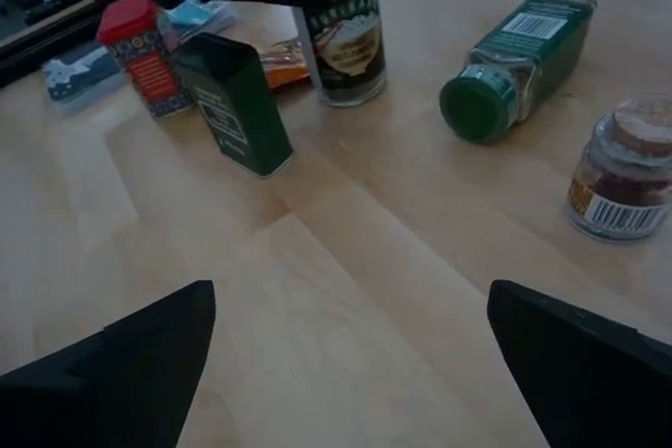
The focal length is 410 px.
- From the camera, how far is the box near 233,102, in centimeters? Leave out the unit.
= 23.4
